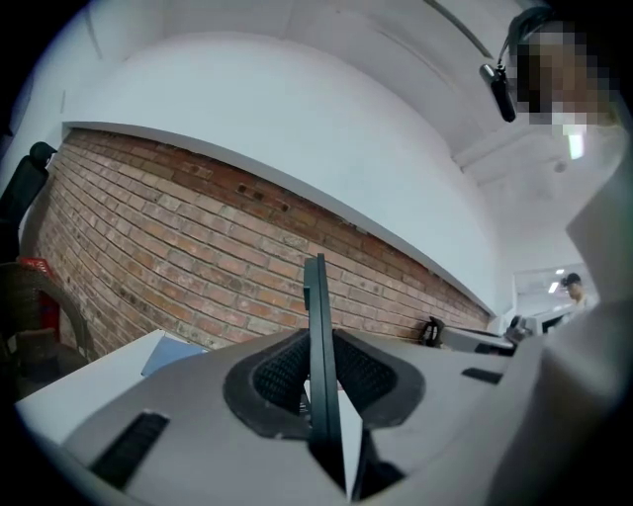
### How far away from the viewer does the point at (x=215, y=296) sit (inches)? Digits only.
17.9

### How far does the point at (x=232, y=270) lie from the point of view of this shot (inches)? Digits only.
19.3

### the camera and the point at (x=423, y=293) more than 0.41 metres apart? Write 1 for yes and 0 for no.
1

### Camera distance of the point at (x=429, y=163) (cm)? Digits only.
84.5

